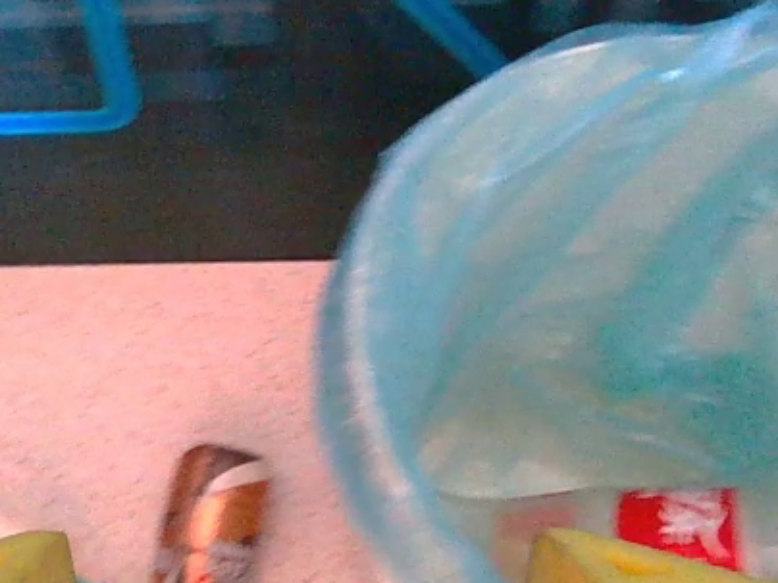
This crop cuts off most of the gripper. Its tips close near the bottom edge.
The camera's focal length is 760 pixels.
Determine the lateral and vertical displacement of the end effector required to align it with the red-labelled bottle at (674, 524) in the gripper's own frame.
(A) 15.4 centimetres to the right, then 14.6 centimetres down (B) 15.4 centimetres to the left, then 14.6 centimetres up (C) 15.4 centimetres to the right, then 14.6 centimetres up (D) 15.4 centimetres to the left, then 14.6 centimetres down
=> A
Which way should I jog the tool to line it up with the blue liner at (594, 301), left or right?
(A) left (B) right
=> B
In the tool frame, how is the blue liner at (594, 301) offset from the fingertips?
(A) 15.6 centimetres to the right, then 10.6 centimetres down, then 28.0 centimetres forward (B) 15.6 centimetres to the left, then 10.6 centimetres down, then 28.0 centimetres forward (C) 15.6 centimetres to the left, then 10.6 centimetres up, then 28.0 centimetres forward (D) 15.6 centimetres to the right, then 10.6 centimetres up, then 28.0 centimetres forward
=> A
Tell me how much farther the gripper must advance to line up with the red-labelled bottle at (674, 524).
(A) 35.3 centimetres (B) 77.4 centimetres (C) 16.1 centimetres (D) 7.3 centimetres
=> C
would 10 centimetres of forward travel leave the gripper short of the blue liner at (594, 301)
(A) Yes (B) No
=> A
